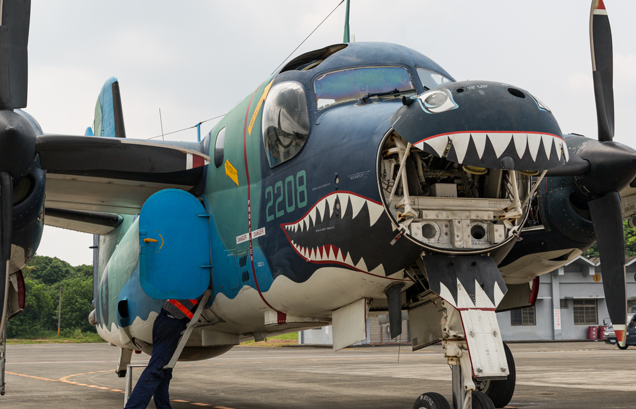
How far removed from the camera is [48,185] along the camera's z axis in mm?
11764

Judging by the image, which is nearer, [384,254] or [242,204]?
[384,254]

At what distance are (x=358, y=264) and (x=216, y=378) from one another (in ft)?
48.9

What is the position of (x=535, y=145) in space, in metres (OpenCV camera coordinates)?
(1.80, -0.48, 6.20)

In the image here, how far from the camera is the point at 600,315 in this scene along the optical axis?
50503 mm

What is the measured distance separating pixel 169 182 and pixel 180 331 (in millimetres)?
2610

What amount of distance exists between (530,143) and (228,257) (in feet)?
14.9

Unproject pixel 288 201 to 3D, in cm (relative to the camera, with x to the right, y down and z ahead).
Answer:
(-33, -4, 803)

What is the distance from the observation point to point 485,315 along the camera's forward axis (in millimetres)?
6607

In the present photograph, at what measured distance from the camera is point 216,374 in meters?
22.7

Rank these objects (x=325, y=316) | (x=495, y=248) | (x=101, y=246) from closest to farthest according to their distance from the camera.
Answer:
(x=495, y=248) → (x=325, y=316) → (x=101, y=246)

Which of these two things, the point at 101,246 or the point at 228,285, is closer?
the point at 228,285

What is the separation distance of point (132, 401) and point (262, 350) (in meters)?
36.6

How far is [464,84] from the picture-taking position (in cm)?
634

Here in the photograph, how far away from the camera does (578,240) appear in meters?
10.1

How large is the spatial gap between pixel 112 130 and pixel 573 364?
1709 cm

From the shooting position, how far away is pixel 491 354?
6411 millimetres

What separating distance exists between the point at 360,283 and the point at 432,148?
1.86m

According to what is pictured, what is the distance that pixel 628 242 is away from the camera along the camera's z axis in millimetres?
80961

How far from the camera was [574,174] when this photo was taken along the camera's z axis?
9.34 meters

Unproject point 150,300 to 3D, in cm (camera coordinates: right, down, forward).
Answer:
(-262, 149, 1145)

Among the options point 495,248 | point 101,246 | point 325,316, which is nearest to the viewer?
point 495,248

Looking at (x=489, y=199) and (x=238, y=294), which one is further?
(x=238, y=294)
